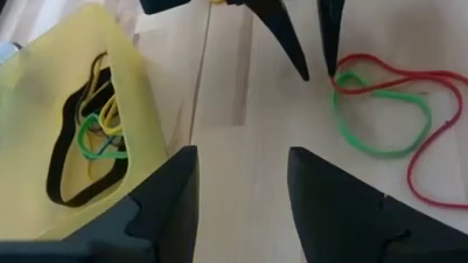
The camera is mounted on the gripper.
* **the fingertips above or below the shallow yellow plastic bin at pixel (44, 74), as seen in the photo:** below
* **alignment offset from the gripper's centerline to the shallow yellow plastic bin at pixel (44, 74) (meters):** 0.172 left; 0.049 down
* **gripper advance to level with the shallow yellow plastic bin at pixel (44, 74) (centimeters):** 25.5
